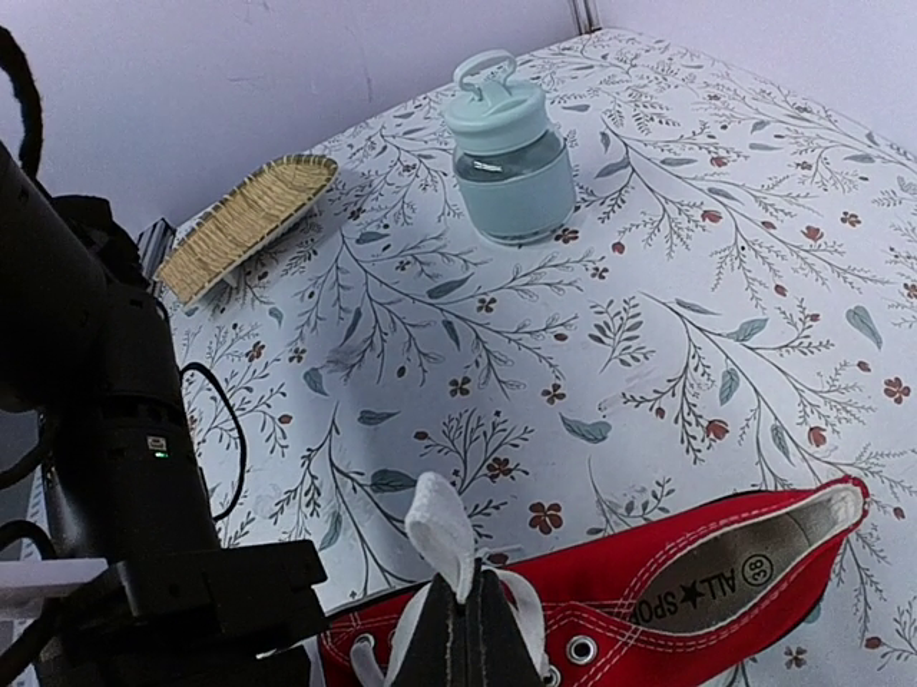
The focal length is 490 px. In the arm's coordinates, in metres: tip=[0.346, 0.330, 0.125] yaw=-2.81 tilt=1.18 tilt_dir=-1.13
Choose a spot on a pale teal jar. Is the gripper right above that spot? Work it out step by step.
Pale teal jar: at (510, 163)
Going straight down, the gripper lands at: (545, 639)
Error right in the picture ≈ 0.022 m (measured in the arm's xy plane; from this camera angle, the point appears left of the landing spot)
Error up in the picture ≈ 0.252 m
Picture right, in the arm's axes = (cos(yaw), sin(yaw)) = (cos(-2.81), sin(-2.81)) = (-0.946, -0.326)
Picture up, in the arm's axes = (-sin(yaw), cos(yaw)) = (0.326, -0.946)
Move = error right × picture right + error up × picture up = 0.022 × (-0.946, -0.326) + 0.252 × (0.326, -0.946) = (0.061, -0.246) m
Goal = tip + move = (0.346, 0.330) + (0.061, -0.246) = (0.407, 0.084) m
Distance to move = √(0.061² + (-0.246)²) = 0.253 m
Lined up (within 0.02 m)? 0.253 ≥ 0.02, so no
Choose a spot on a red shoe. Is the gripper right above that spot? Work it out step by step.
Red shoe: at (666, 601)
Going straight down, the gripper lands at: (545, 639)
Error right in the picture ≈ 0.051 m
Error up in the picture ≈ 0.005 m
Picture right, in the arm's axes = (cos(yaw), sin(yaw)) = (cos(-2.81), sin(-2.81)) = (-0.946, -0.326)
Picture up, in the arm's axes = (-sin(yaw), cos(yaw)) = (0.326, -0.946)
Move = error right × picture right + error up × picture up = 0.051 × (-0.946, -0.326) + 0.005 × (0.326, -0.946) = (-0.047, -0.021) m
Goal = tip + move = (0.346, 0.330) + (-0.047, -0.021) = (0.299, 0.309) m
Distance to move = √((-0.047)² + (-0.021)²) = 0.051 m
Lined up (within 0.02 m)? 0.051 ≥ 0.02, so no
